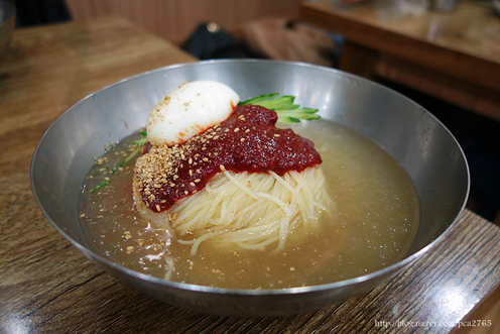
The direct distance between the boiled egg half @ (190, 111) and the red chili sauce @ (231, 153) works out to 3.4 centimeters.
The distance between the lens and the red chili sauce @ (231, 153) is 22.5 centimeters.
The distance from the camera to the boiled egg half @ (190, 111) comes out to 23.8 centimeters.
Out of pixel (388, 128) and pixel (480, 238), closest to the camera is pixel (480, 238).
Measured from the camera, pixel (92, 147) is 24.8 centimeters away.
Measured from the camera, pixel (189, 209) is 23.0 centimeters away.
